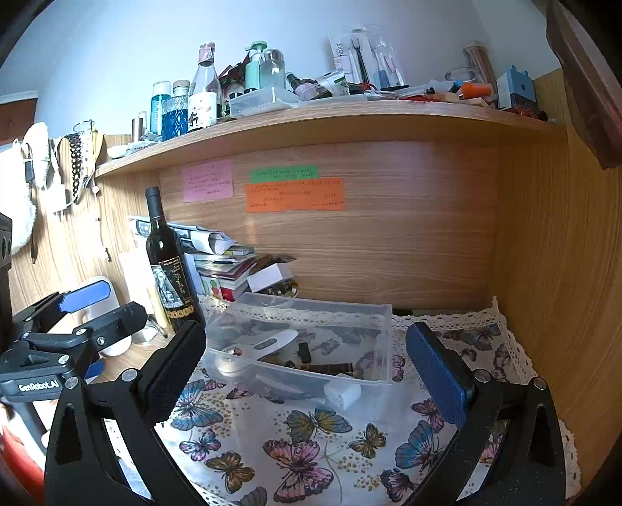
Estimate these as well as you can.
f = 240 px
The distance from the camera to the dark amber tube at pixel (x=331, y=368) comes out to 12 inches.
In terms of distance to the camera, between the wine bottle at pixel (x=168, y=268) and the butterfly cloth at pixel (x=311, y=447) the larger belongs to the wine bottle.
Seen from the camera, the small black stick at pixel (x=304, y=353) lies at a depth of 14 inches.
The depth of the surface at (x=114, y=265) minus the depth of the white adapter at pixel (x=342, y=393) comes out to 7 inches.
